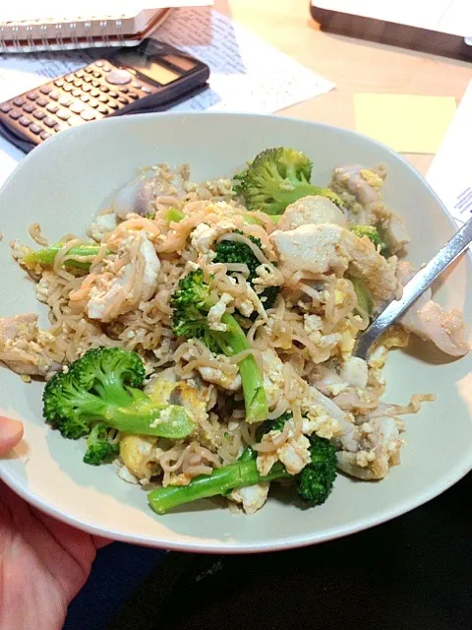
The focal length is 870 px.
Check which is bigger: the broccoli floret at pixel x=250, y=475 or the green broccoli stem at pixel x=213, y=484. Answer in a sentence.

The broccoli floret wins.

Taking depth into account, what's the distance between the broccoli floret at pixel x=250, y=475 and the yellow sticky note at pixel x=404, y=120? In cm, please. A rough figure will do. Tell me briefly.

About 36 centimeters.

Find the real distance, not the image one, between the chicken piece at pixel x=334, y=256 and the green broccoli stem at pixel x=213, y=484. In cm, please. A rough figure will do. Answer in a sentence.

My estimate is 13 centimeters.

